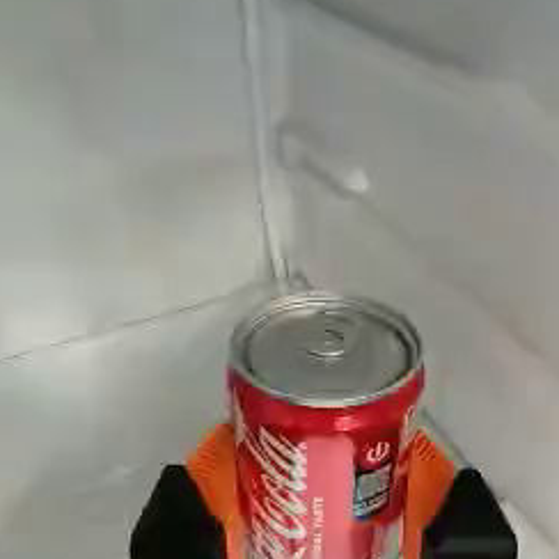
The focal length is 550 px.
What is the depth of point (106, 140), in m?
0.298
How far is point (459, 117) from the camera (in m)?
0.199
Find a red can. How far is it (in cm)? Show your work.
Pixel: (324, 365)
Edge pixels: (237, 457), (402, 457)
Size in the image = 402 - 237 = 165 px
Physical size ≈ 4.5 cm
Distance from the camera = focal length · physical size / size in the image = 550 · 4.5 / 165 = 15.0 cm
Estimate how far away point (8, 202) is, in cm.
28.9
